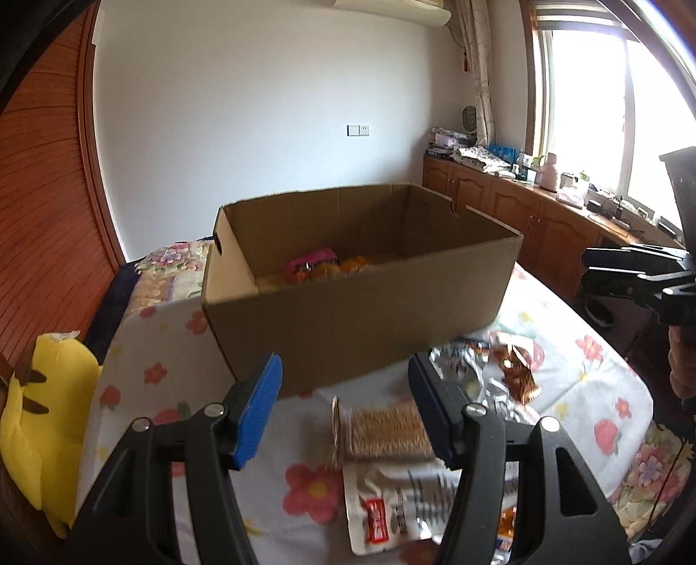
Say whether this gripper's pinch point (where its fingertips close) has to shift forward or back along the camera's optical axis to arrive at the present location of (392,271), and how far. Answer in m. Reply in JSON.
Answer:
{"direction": "forward", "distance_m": 0.053}

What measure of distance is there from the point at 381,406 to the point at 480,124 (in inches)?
81.61

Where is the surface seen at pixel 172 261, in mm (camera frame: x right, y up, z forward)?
(-702, 109, 910)

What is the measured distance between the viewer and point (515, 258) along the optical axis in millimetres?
248

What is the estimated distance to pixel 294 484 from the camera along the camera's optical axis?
16.0cm

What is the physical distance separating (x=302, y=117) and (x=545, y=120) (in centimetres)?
172.3

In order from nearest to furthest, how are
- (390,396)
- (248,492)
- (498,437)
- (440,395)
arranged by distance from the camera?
(498,437)
(440,395)
(248,492)
(390,396)

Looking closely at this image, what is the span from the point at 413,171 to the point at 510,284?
192.0 cm

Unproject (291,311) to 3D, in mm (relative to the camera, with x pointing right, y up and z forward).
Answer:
(-36, -15, 171)

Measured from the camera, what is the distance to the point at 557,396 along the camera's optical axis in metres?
0.203

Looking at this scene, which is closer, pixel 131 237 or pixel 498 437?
pixel 498 437

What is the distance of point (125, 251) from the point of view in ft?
5.086

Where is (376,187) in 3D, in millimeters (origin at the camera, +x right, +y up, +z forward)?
(47, 157, 392)

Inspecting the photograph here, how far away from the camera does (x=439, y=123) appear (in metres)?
1.821

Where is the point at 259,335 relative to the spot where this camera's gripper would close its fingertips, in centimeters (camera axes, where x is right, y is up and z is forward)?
(-5.8, 0.3, 4.3)

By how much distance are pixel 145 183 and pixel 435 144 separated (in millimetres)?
2200

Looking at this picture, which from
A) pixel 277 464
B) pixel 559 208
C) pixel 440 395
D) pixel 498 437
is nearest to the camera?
pixel 498 437

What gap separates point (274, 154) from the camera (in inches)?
64.15

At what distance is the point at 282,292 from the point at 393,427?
132 millimetres

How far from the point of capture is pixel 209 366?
0.837ft

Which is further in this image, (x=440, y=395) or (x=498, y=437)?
(x=440, y=395)

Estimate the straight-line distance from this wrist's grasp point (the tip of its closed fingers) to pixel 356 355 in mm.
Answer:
99

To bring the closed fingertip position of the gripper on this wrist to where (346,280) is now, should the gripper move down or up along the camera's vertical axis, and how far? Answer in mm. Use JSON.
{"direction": "up", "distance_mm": 40}

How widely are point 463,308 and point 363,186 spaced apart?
238mm

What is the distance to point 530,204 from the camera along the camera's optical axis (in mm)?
1160

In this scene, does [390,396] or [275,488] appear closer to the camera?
[275,488]

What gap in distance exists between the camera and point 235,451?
0.199 feet
